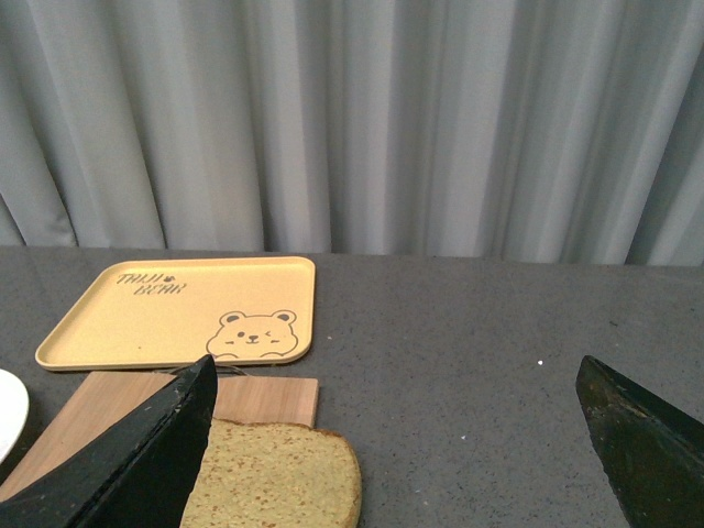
The actual distance between the spot at pixel column 97, row 306 and the spot at pixel column 208, row 457 is close to 347 mm.
Between the spot at pixel column 183, row 172 and the spot at pixel column 501, row 112, the distance is 465 mm.
The spot at pixel column 460, row 447 is at a depth of 397 mm.
From the viewpoint of this photo, the spot at pixel column 208, row 457 is 352 mm away.
Behind the spot at pixel column 593, row 373, at a greater camera distance, sits the spot at pixel column 183, row 172, by 559 mm.
The distance between the lens and the spot at pixel column 97, row 306 is 591 mm.
The 3D distance between the spot at pixel column 419, row 61 and the spot at pixel column 460, row 447 comes to 490 mm.
